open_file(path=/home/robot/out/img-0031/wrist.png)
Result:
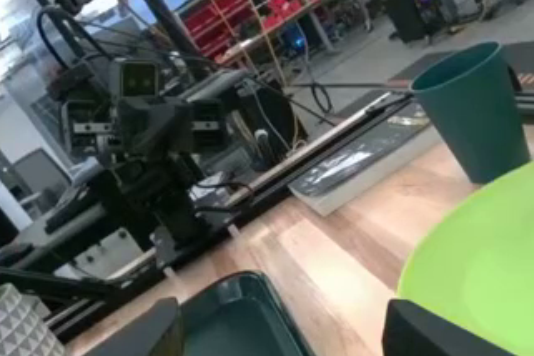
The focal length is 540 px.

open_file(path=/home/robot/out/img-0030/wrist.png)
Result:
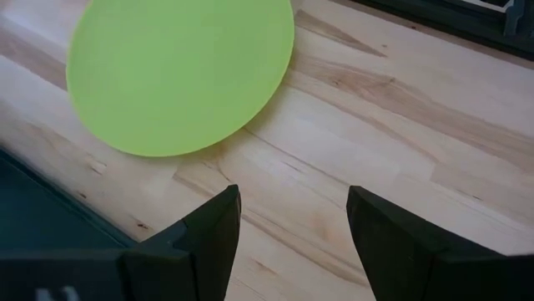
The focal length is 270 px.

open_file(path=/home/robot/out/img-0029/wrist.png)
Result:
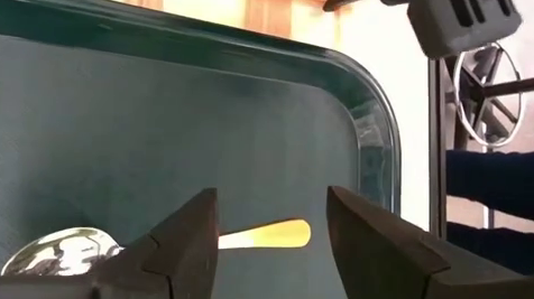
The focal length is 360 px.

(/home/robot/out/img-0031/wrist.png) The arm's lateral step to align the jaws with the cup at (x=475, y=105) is 19.8 centimetres right.
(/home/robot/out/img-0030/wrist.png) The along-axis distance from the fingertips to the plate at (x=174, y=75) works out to 21.6 centimetres.
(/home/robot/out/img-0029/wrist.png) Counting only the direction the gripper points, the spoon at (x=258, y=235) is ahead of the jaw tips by 9.8 centimetres.
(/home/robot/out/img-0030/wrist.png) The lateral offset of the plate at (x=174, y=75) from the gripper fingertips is 11.7 centimetres left.
